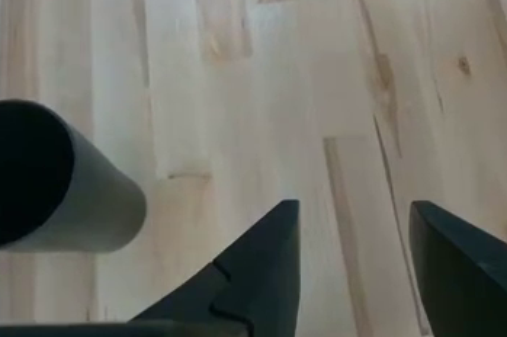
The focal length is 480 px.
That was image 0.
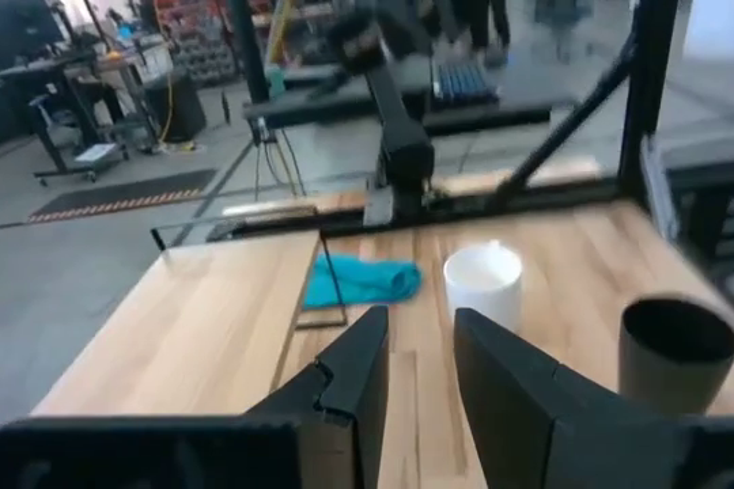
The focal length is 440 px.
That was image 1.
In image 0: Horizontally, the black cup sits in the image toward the left.
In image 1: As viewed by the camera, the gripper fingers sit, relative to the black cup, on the left.
